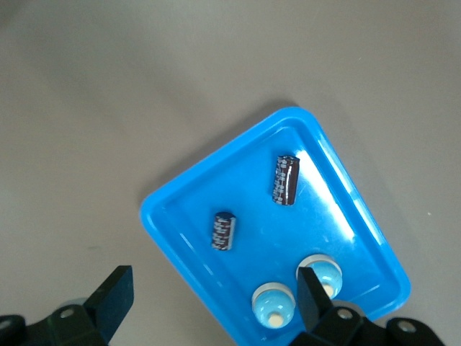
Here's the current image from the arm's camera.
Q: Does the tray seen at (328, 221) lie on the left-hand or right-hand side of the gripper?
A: It's right for the tray.
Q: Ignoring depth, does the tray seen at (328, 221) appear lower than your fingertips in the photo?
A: No.
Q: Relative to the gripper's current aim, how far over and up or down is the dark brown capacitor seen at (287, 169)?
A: Move 8 centimeters right and 5 centimeters up.
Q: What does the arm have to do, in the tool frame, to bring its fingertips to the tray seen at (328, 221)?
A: Go 15 centimeters right, 2 centimeters down and 23 centimeters forward.
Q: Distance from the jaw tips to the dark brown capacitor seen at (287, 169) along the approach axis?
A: Looks like 19 centimeters.
